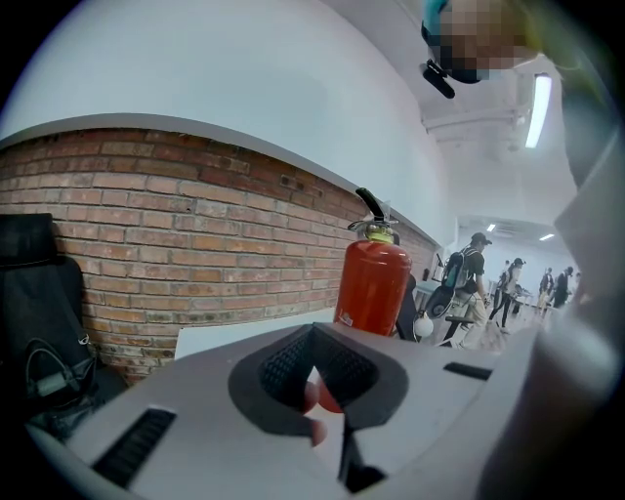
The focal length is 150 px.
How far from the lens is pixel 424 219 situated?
1341 mm

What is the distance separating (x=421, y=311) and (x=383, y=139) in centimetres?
118.2

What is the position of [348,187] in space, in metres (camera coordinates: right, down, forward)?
(0.190, -0.322, 0.708)

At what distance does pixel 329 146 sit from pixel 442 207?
265.4 centimetres

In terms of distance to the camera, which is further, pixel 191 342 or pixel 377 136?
pixel 377 136

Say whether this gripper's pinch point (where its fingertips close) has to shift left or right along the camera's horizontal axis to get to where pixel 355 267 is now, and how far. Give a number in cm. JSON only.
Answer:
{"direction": "right", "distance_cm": 7.2}

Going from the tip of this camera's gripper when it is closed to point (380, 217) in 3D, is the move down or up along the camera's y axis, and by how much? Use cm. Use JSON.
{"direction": "up", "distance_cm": 11.6}

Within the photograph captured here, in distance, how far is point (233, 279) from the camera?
53.7 cm

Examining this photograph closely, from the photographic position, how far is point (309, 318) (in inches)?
28.46

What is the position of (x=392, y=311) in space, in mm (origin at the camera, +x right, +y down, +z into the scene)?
(145, 108, 234)

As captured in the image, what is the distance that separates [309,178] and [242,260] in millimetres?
476

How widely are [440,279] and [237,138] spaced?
3.740 metres

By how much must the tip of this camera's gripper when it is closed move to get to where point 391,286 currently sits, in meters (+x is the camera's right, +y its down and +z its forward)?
(0.128, 0.008, 0.119)

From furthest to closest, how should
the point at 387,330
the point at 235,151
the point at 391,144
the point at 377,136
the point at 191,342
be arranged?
the point at 391,144
the point at 377,136
the point at 235,151
the point at 191,342
the point at 387,330

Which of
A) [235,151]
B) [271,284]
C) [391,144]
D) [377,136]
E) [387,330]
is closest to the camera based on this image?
[387,330]

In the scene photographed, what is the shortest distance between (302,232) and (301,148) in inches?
14.09

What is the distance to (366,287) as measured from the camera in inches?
9.45

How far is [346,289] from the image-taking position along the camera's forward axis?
266mm

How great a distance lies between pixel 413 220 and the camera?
1.142 metres

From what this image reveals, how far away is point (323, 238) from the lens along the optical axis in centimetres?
76.8

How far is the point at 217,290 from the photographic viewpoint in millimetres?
503

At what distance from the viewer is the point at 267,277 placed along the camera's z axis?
61.7 centimetres

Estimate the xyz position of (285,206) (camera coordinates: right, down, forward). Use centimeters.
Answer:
(-11.0, -19.2, 61.9)

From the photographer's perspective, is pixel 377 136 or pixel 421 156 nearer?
pixel 377 136

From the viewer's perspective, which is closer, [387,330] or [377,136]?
[387,330]

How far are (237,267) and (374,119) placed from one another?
108.8 cm

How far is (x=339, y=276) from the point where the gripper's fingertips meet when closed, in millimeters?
799
